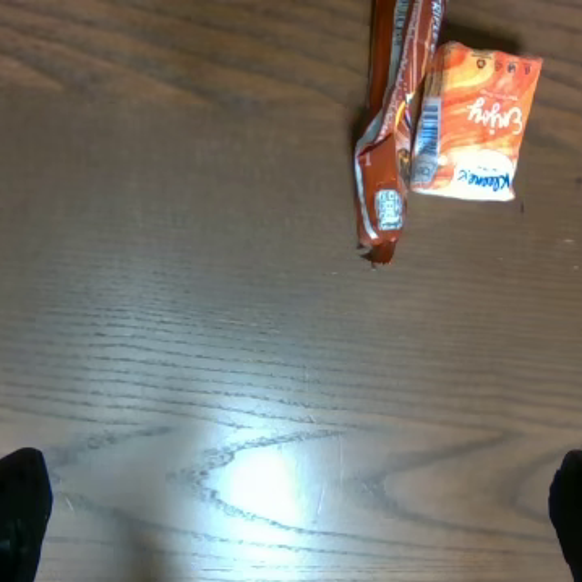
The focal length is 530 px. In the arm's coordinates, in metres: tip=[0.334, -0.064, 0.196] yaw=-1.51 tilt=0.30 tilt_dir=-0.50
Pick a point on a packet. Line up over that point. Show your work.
Packet: at (480, 86)
Spot straight below the gripper: (238, 279)
Offset right in the image ≈ 0.116 m
Offset up in the image ≈ 0.101 m
Image right, in the arm's axes = (cos(yaw), sin(yaw)) = (cos(-1.51), sin(-1.51)) = (0.061, -0.998)
Image up, in the arm's axes = (-sin(yaw), cos(yaw)) = (0.998, 0.061)
Move = offset right × image right + offset up × image up = 0.116 × (0.061, -0.998) + 0.101 × (0.998, 0.061) = (0.108, -0.110) m
Goal = tip + move = (0.334, -0.064) + (0.108, -0.110) = (0.442, -0.174) m
Length of the move = √(0.108² + (-0.110)²) = 0.154 m
Lined up before the move (within 0.02 m)? 0.154 ≥ 0.02, so no
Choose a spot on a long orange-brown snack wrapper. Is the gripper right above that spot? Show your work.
Long orange-brown snack wrapper: at (404, 47)
Spot straight below the gripper: (238, 279)
Offset right in the image ≈ 0.076 m
Offset up in the image ≈ 0.117 m
Image right, in the arm's axes = (cos(yaw), sin(yaw)) = (cos(-1.51), sin(-1.51)) = (0.061, -0.998)
Image up, in the arm's axes = (-sin(yaw), cos(yaw)) = (0.998, 0.061)
Move = offset right × image right + offset up × image up = 0.076 × (0.061, -0.998) + 0.117 × (0.998, 0.061) = (0.121, -0.069) m
Goal = tip + move = (0.334, -0.064) + (0.121, -0.069) = (0.455, -0.133) m
Length of the move = √(0.121² + (-0.069)²) = 0.139 m
Lined up (within 0.02 m)? 0.139 ≥ 0.02, so no
